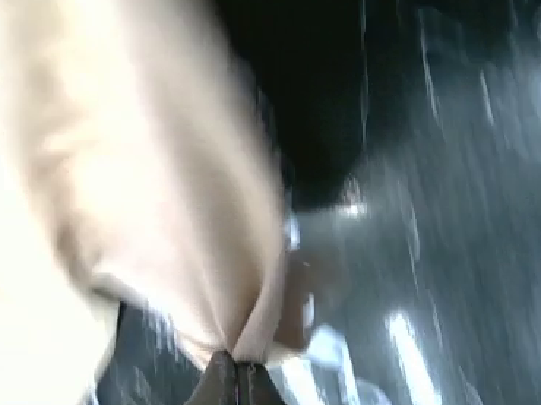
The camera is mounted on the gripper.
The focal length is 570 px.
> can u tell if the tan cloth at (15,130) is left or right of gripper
Left.
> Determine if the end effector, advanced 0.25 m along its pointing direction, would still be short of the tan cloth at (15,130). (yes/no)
No.
